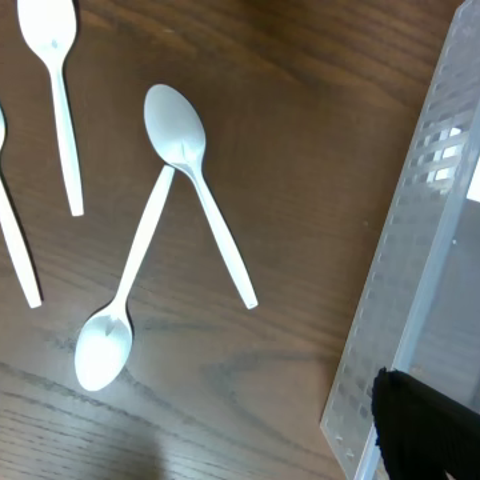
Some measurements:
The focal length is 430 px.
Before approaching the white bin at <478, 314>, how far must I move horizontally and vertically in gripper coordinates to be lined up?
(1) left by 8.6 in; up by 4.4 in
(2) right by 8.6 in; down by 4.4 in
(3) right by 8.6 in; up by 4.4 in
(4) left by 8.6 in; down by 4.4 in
2
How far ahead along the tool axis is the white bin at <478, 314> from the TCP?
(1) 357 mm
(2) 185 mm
2
